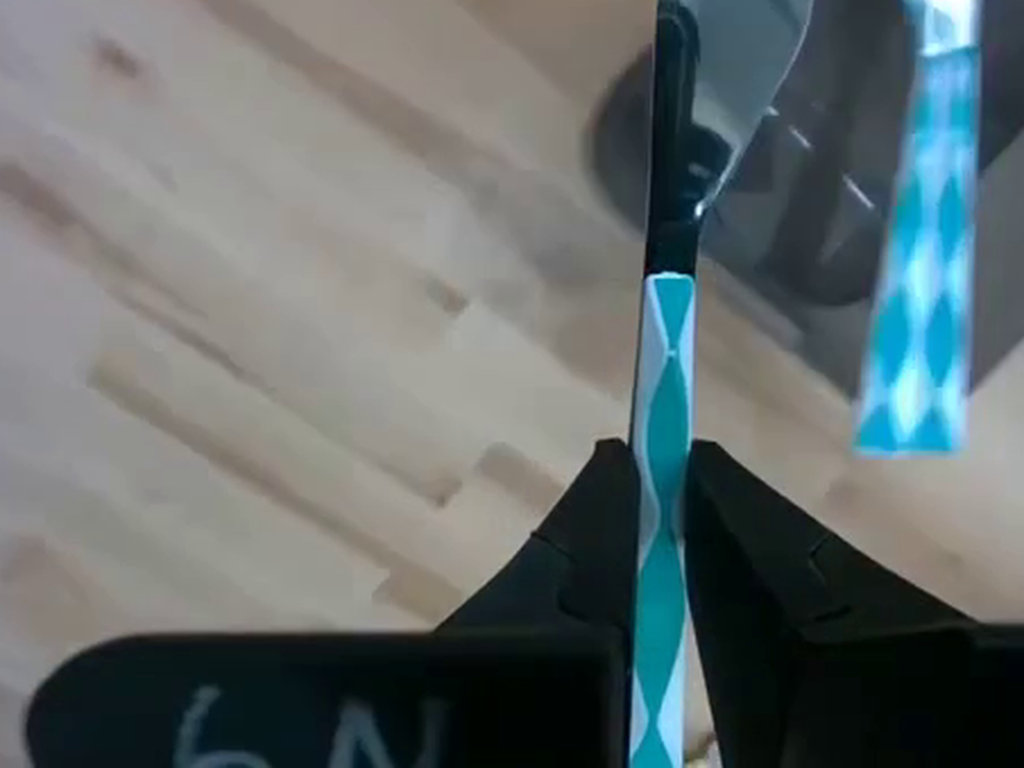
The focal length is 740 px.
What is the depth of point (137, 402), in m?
0.31
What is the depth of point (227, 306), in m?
0.30
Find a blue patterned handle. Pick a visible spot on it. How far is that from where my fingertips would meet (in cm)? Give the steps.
Where the fingertips would meet: pixel (670, 482), depth ≈ 10.9 cm
Blue patterned handle: pixel (916, 363), depth ≈ 21.0 cm
Ahead = object depth − fingertip depth = 21.0 − 10.9 = 10.1 cm
Right of the fingertips ≈ 8.1 cm
Down from the fingertips ≈ -1.7 cm
Total distance = √(ahead² + right² + down²) = √(10.1² + 8.1² + (-1.7)²) = 13.1 cm
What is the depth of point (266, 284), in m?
0.30
